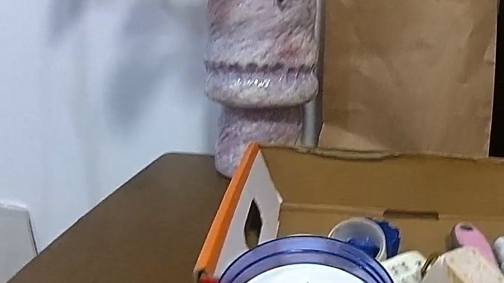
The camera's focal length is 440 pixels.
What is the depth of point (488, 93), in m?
0.472
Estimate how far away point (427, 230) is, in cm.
42.5
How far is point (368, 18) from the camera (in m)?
0.483
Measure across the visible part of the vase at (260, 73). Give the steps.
Real size ~ 12.4 cm
Edges: (206, 73), (316, 73)
Size in the image = 316 - 206 = 110 px
